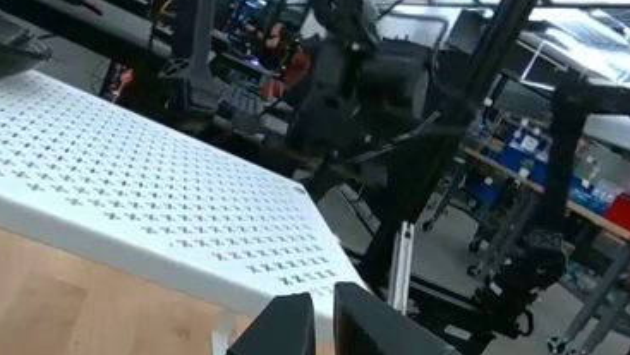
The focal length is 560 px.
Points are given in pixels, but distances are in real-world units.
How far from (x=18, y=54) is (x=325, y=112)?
329 mm

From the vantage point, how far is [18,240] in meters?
0.432

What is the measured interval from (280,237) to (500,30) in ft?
2.056

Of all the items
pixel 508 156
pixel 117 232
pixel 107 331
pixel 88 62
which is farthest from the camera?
pixel 508 156

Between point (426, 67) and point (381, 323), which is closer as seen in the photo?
point (381, 323)

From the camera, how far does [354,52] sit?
0.602 metres

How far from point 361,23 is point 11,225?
0.466 m

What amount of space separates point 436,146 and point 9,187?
2.369 feet

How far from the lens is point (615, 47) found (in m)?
4.448

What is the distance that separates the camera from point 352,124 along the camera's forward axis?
1.976 feet

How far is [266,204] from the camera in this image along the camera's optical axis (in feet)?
1.152

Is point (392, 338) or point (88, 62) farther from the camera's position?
point (88, 62)

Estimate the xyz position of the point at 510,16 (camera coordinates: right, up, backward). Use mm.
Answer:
(268, 223, -808)

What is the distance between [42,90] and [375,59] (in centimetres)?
34.9

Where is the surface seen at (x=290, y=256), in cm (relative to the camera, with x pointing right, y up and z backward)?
(-1.3, -4.1, -28.4)

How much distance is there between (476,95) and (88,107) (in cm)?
61.8

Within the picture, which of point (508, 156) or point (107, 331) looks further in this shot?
point (508, 156)

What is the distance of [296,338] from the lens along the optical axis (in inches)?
3.10

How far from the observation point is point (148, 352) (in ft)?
1.265

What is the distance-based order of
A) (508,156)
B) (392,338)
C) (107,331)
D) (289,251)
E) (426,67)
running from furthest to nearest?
(508,156), (426,67), (107,331), (289,251), (392,338)

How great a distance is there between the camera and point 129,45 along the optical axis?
1232 mm

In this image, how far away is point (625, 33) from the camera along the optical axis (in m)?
4.404

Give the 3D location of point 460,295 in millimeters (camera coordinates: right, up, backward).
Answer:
(255, -211, -999)
